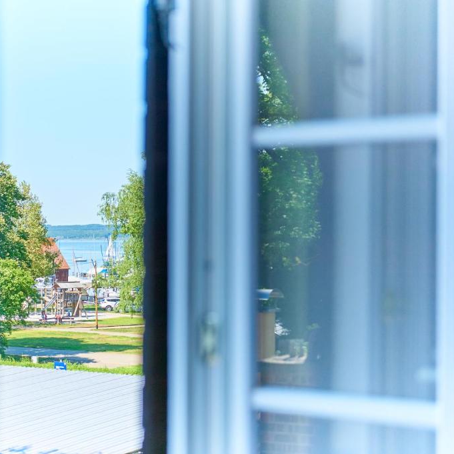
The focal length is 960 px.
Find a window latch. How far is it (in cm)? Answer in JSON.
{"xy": [209, 338], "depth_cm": 154.3}
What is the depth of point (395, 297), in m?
1.441
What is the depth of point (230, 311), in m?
1.530
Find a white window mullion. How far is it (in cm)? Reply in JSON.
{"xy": [348, 132], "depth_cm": 148.5}
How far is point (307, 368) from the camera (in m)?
1.499
